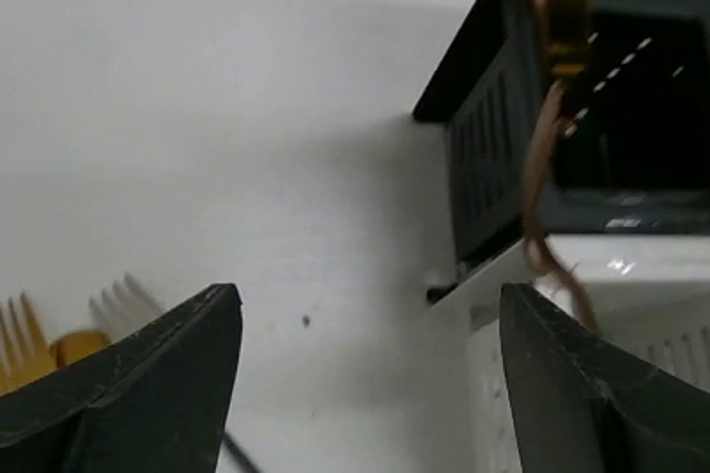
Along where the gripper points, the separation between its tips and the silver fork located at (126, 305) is 9 centimeters.
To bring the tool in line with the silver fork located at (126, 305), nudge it left.
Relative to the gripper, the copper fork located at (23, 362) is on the left.
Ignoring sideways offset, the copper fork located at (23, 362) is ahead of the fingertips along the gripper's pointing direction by 6 centimeters.
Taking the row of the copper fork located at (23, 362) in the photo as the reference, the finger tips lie above it.
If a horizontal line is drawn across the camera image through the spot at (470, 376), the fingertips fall above it.
